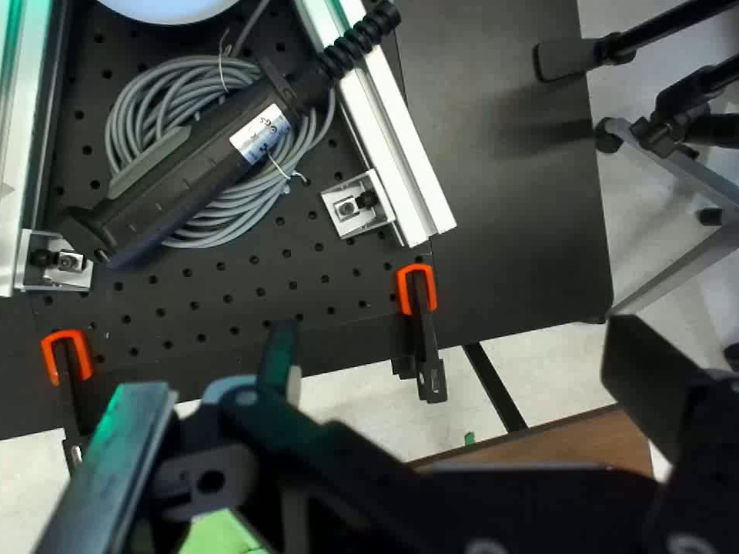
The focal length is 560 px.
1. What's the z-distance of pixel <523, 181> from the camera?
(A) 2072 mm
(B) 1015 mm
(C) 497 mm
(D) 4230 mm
(C)
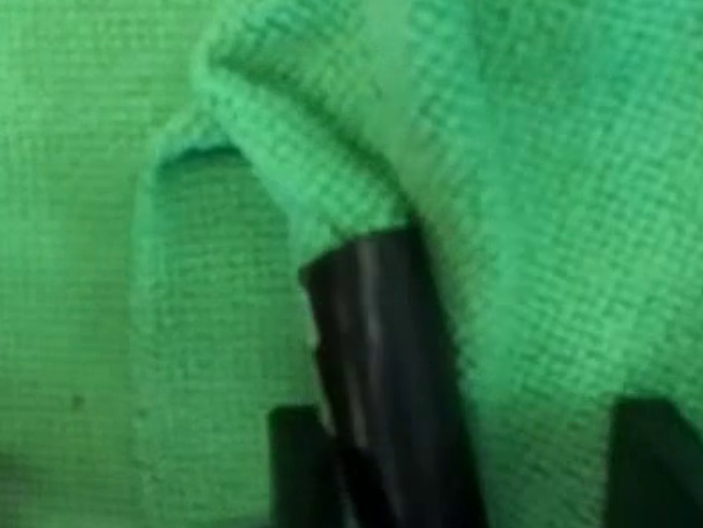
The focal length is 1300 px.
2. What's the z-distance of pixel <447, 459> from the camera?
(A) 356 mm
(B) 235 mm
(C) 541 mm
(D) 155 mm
(D)
